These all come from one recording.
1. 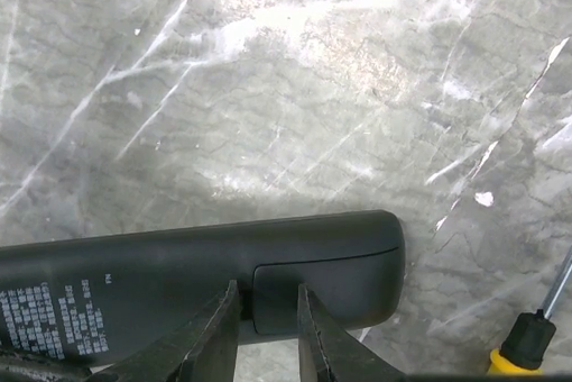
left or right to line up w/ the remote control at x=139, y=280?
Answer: left
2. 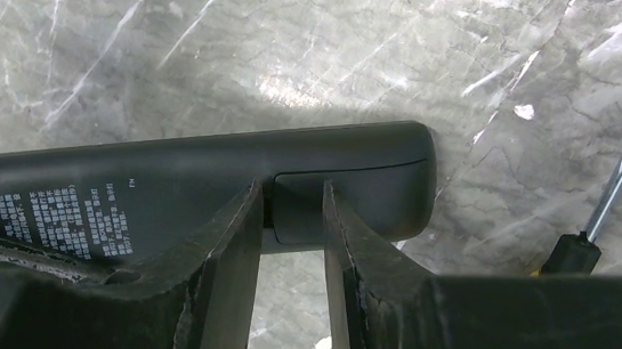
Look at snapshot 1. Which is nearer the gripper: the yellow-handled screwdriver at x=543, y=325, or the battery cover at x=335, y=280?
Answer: battery cover
